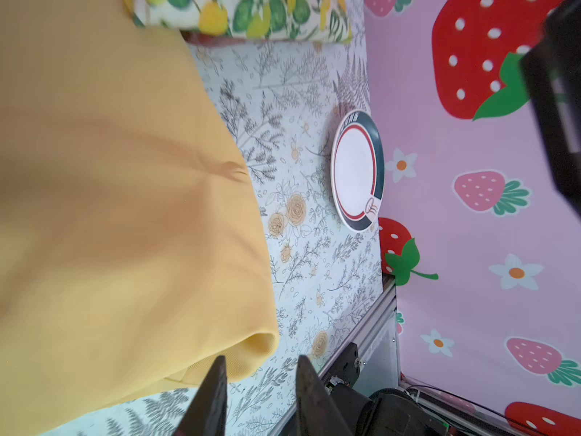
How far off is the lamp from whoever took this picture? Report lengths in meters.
not in the image
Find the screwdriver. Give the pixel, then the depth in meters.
not in the image
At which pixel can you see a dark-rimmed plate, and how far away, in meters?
(358, 170), 0.43 m
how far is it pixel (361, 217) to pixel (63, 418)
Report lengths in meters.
0.42
